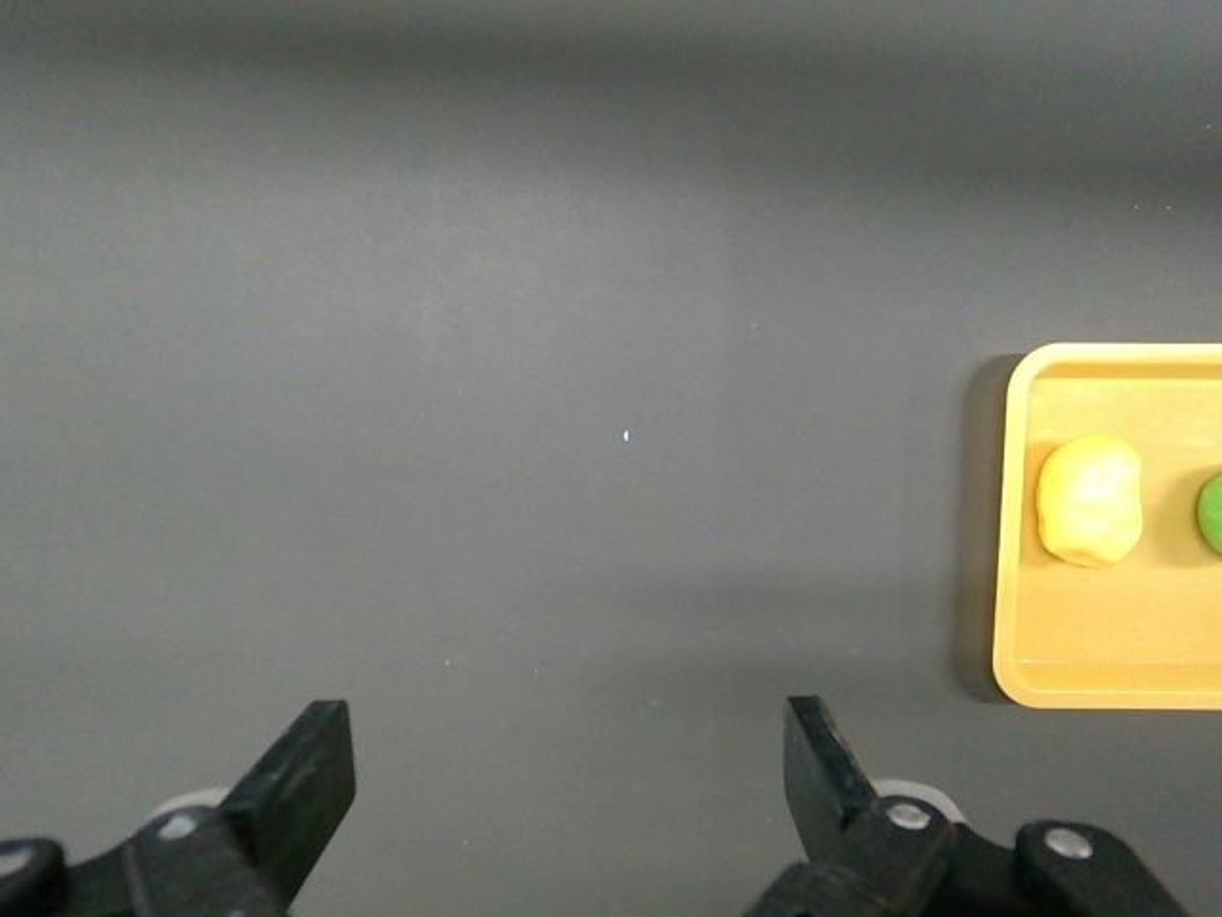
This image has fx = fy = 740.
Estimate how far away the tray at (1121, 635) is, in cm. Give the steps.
Real size ~ 26.5 cm
Edge pixels: (1107, 344), (1107, 705)
Apparent size = 705 - 344 = 361 px
Distance from the camera = focal length * real size / apparent size = 740 * 26.5 / 361 = 54.3 cm
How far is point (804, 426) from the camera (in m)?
0.549
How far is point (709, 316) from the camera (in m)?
0.542
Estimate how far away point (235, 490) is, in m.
0.556
